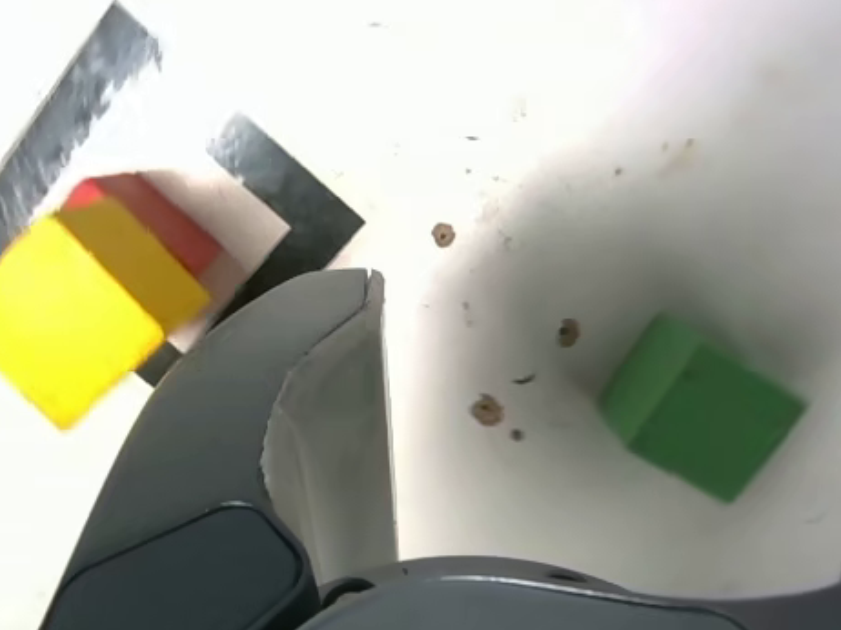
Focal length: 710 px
Input: Picture the camera frozen in place: which way must the yellow cube at <86, 292> move to reach the horizontal centre of the image?
Output: right
Input: Based on the image, is the green cube at <705, 419> more than 4 inches across?
Output: no
Input: From the viewpoint of the camera, is the green cube at <705, 419> to the right or left of the black strip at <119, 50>?
Output: right
Input: Can you tell me if the yellow cube at <86, 292> is narrow enough for a gripper that opens to 1 inch?
Output: no
Input: On the screen, which way vertically is the black strip from the yellow cube at <86, 292>? Up or down?
Output: up
